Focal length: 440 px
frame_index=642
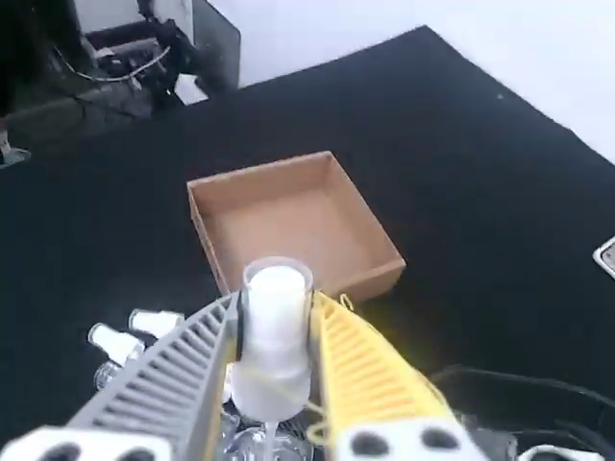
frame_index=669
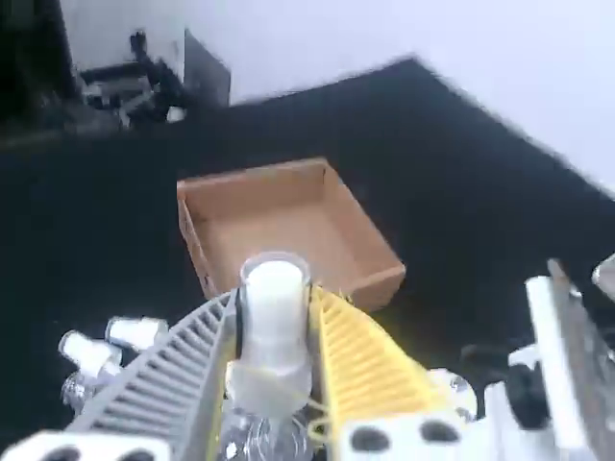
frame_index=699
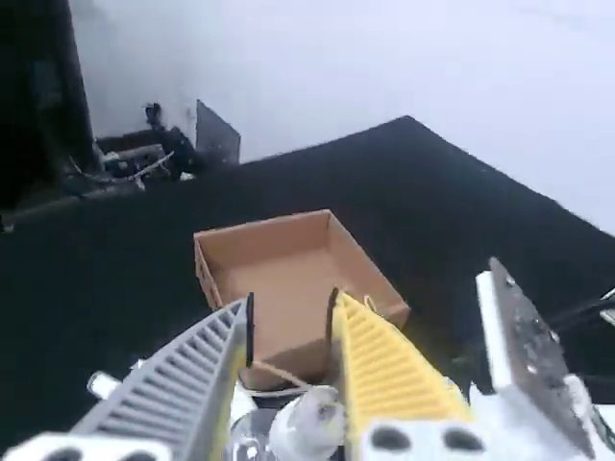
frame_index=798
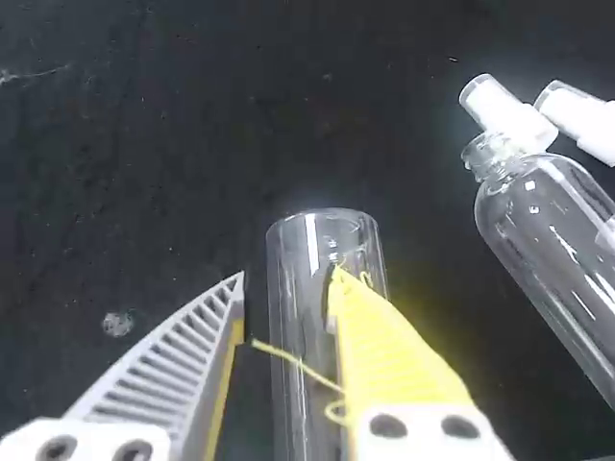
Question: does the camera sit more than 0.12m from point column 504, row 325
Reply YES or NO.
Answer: YES

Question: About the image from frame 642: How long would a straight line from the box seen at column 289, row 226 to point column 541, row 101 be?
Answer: about 0.422m

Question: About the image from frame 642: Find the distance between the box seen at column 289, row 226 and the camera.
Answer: about 0.467m

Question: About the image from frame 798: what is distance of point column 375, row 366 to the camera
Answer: about 0.096m

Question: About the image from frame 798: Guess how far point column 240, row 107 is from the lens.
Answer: about 0.218m

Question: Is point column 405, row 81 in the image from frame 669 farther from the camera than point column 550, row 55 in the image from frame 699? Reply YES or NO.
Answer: YES

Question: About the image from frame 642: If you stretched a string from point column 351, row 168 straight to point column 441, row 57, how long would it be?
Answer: about 0.286m

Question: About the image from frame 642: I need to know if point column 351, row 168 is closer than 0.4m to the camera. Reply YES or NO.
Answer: NO

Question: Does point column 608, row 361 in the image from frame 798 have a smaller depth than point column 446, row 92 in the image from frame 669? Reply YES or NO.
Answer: YES

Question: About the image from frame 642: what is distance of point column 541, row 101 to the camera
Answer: about 0.617m

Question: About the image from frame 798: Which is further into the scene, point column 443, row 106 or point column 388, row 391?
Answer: point column 443, row 106

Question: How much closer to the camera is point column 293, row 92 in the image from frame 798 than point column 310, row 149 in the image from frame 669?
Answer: 0.353m

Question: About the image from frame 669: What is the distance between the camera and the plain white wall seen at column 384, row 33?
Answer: about 0.747m

